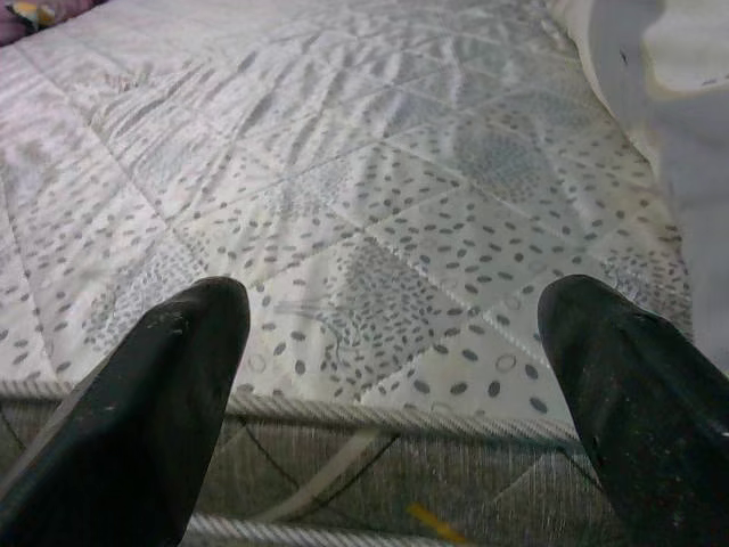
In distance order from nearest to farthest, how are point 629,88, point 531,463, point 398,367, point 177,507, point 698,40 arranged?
point 177,507
point 531,463
point 398,367
point 698,40
point 629,88

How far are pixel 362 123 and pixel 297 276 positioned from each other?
21.5 centimetres

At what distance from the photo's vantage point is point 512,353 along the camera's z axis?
0.223 metres

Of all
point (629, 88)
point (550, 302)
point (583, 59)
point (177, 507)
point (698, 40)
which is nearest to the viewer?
point (177, 507)

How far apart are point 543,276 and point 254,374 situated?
0.168 metres

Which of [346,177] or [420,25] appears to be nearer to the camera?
[346,177]

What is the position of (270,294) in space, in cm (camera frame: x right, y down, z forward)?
(-5.7, 1.2, 27.2)

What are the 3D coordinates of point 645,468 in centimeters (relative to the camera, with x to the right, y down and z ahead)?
(4.0, 2.8, 6.6)

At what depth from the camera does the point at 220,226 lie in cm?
33.1

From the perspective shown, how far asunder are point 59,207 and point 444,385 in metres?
0.348

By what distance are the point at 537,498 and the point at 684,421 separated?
0.522 feet

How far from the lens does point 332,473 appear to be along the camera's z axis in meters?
0.209

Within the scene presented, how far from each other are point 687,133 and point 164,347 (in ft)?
0.982

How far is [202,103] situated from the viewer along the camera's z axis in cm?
52.2

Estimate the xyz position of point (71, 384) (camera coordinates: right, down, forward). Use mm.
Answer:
(-154, 58, 241)

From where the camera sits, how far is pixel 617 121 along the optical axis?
37.8cm

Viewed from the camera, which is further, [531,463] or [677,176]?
[677,176]

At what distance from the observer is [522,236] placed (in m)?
0.293

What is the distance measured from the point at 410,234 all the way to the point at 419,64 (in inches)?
13.32

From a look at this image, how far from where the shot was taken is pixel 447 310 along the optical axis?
24.8 cm

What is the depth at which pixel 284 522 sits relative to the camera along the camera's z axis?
0.226 meters

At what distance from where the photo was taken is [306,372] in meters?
0.227

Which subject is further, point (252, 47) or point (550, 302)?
point (252, 47)
